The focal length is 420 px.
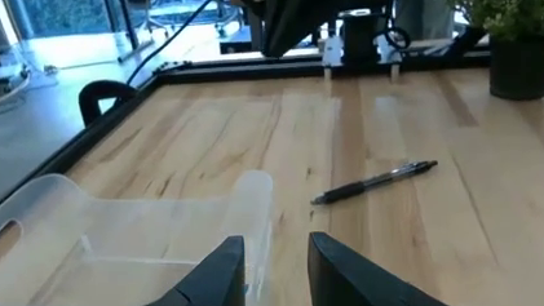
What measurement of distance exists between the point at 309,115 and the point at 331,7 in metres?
0.222

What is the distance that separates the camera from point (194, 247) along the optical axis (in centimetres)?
35.5

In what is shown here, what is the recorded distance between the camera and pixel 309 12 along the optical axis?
0.380m

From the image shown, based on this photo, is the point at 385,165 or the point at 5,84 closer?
the point at 385,165

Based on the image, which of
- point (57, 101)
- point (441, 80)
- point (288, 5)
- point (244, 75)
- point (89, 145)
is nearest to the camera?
point (288, 5)

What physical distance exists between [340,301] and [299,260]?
0.847 feet

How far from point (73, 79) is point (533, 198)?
14.495 ft

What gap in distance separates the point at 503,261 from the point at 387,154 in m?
0.183

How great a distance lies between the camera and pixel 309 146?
1.669ft

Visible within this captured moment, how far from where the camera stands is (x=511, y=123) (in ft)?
1.707

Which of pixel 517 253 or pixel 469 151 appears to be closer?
pixel 517 253

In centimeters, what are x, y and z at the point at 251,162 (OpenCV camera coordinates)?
(-2.5, 1.1, 48.5)

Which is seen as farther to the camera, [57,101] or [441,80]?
[57,101]

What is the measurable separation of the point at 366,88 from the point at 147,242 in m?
0.438

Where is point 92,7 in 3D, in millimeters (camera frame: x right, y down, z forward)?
(-1900, -1540, 4349)

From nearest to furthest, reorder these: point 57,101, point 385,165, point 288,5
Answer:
point 288,5 → point 385,165 → point 57,101

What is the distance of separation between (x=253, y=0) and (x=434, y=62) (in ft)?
1.281

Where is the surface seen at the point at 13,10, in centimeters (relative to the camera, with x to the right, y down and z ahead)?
(-276.8, -152.6, 432.3)

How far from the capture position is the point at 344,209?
0.389 meters

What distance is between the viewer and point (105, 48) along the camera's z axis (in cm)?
452.8

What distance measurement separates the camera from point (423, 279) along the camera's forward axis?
0.305 meters

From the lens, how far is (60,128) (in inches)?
117.46

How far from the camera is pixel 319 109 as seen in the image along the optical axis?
0.612m
